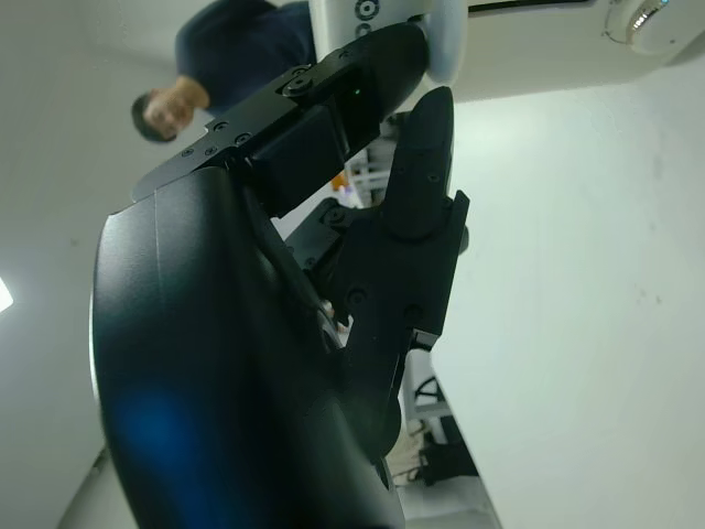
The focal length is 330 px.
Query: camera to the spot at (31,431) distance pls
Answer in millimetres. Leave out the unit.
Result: 2106
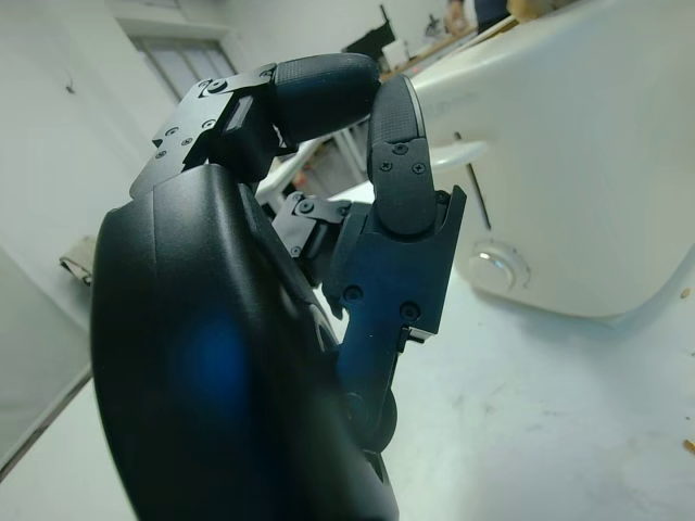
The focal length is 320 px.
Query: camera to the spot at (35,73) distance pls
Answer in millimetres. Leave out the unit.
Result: 1281
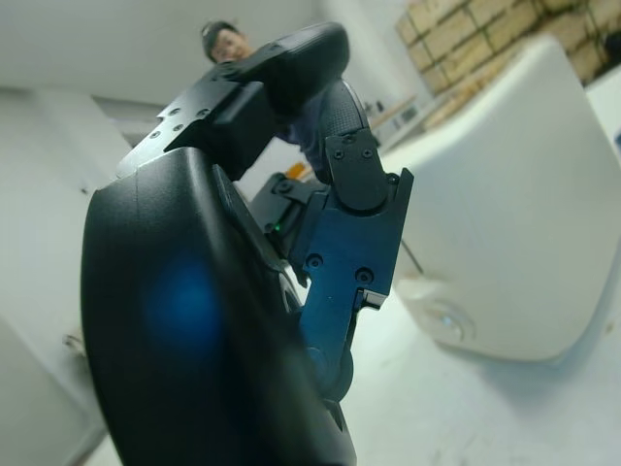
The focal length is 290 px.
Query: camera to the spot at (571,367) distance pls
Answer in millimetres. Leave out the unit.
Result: 165
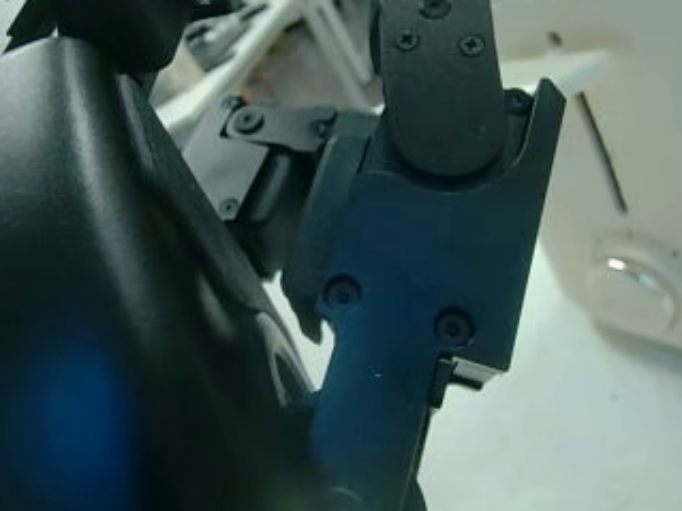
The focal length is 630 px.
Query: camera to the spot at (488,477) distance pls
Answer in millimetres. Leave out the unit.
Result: 225
